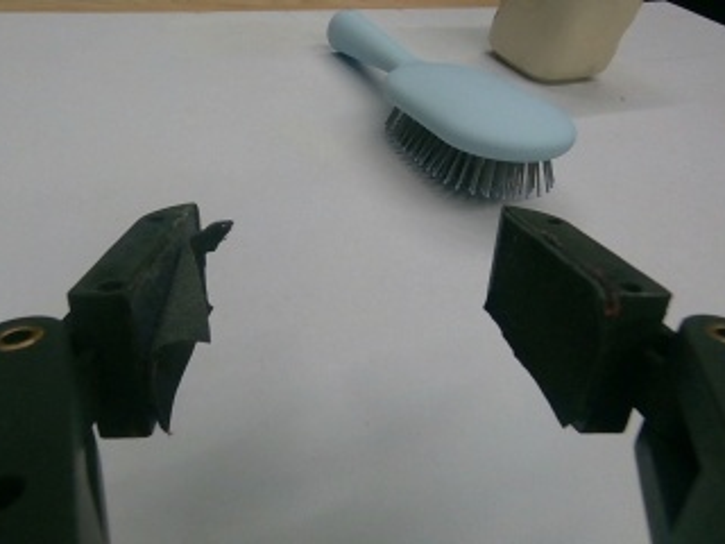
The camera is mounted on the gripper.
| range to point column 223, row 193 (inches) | 9.1 |
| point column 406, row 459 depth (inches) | 6.0 |
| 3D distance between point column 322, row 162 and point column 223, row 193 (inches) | 2.4 |
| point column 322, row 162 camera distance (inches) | 10.5 |
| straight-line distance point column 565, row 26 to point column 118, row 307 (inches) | 15.3 |
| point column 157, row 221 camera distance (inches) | 3.8 |
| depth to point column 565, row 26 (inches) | 14.3 |
